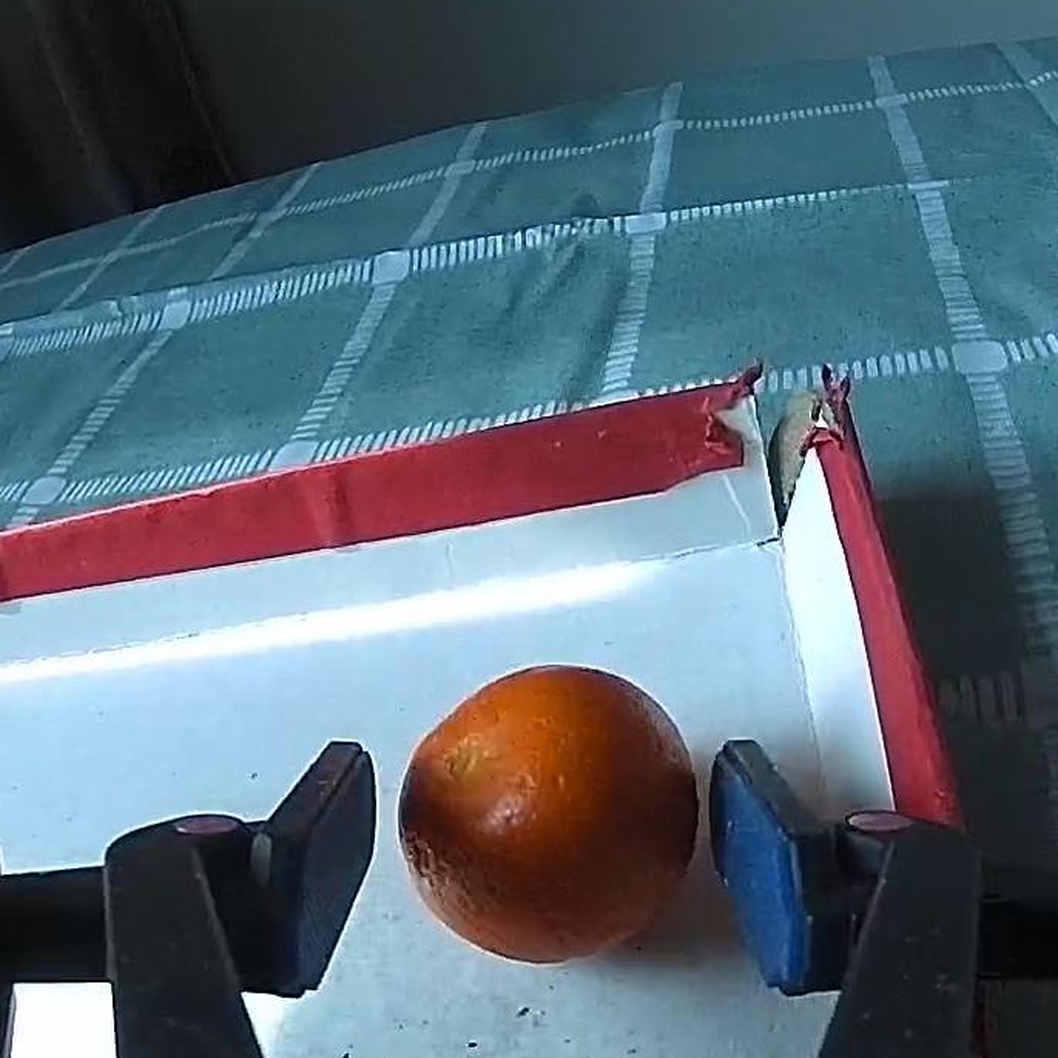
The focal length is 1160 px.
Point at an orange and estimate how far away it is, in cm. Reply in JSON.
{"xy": [551, 804], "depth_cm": 12.8}
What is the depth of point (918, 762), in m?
0.137
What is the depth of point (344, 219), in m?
0.462
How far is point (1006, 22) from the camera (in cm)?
87.3
